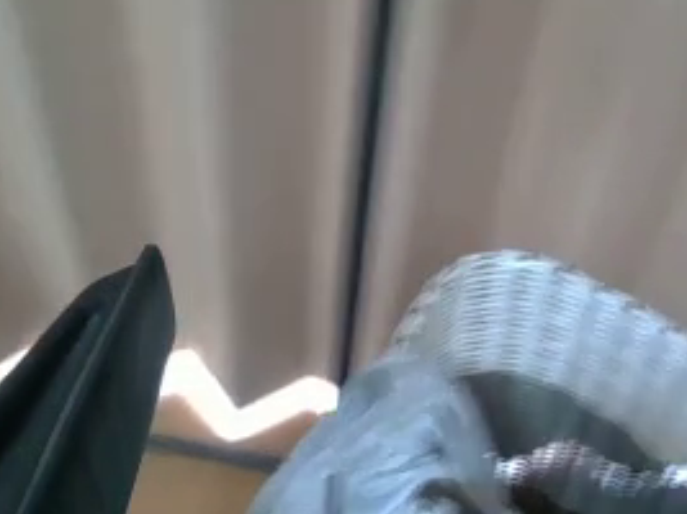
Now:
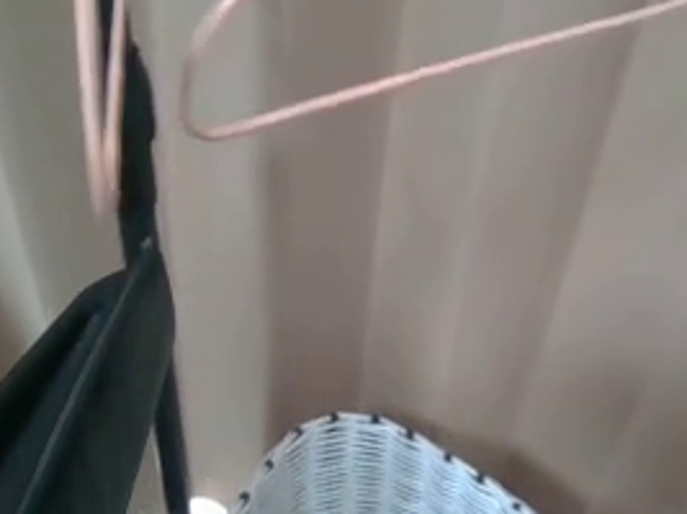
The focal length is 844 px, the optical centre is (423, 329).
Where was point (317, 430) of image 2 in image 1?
[472, 265]
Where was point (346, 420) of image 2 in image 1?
[501, 256]
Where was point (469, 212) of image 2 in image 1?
[637, 43]
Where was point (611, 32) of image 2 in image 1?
out of view
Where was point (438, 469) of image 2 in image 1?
[591, 301]
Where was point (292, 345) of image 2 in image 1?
[440, 195]
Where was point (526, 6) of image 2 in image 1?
out of view
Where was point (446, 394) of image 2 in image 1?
[583, 245]
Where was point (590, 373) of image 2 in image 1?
out of view
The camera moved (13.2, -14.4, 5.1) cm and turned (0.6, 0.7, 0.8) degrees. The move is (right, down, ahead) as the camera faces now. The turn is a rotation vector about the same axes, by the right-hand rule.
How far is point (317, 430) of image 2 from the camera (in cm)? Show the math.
Match in image 1: (472, 265)
Lens distortion: small
Corrected for the turn = (472, 265) rotated by (-0.6, -0.7, -0.8) degrees = (461, 273)
Parallax in y = 273 − 430 = -157 px
Pixels from centre = 273 − 329 = -56 px
Depth = (focal length × move down − pixels from centre × move ahead) / parallax = (844 × (-14.4) − (-56) × 5.1) / (-157) = (-12153.6 − (-285.6)) / (-157) = -11868 / (-157) = 75.6 cm
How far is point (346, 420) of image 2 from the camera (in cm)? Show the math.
Match in image 1: (501, 256)
Lens distortion: small
Corrected for the turn = (501, 256) rotated by (-0.6, -0.7, -0.8) degrees = (490, 264)
Parallax in y = 264 − 420 = -156 px
Pixels from centre = 264 − 329 = -65 px
Depth = (focal length × move down − pixels from centre × move ahead) / parallax = (844 × (-14.4) − (-65) × 5.1) / (-156) = (-12153.6 − (-331.5)) / (-156) = -11822.1 / (-156) = 75.8 cm
